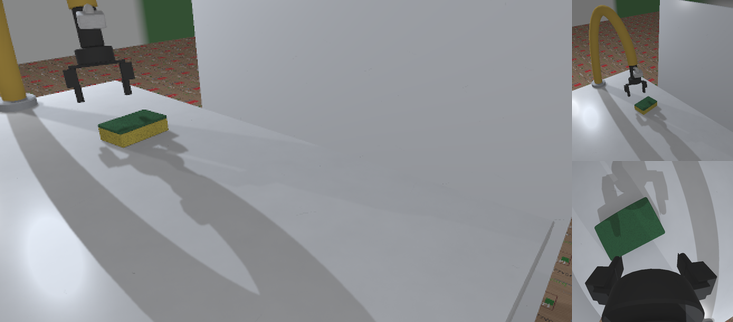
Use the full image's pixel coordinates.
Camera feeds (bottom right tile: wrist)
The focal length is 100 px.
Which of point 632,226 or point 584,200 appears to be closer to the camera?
point 632,226

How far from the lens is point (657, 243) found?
212 mm

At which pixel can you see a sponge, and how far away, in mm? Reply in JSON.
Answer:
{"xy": [629, 228], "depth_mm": 175}

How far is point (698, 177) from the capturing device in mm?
198

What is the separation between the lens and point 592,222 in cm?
20.3

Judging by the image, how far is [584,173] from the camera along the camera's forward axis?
189mm

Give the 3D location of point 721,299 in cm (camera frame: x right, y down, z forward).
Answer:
(20.7, 17.4, 23.4)

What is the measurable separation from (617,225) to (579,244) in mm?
122

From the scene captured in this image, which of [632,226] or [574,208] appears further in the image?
[574,208]

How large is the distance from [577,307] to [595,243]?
52.1 centimetres

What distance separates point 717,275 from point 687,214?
17.4 cm

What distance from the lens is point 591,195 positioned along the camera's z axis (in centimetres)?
19.7

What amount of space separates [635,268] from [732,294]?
0.314 m

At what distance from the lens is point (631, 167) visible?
0.193 meters

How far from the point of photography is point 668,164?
19.4cm

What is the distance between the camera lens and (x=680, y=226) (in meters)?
0.209

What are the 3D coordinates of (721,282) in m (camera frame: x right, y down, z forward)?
(0.190, 0.113, 0.228)
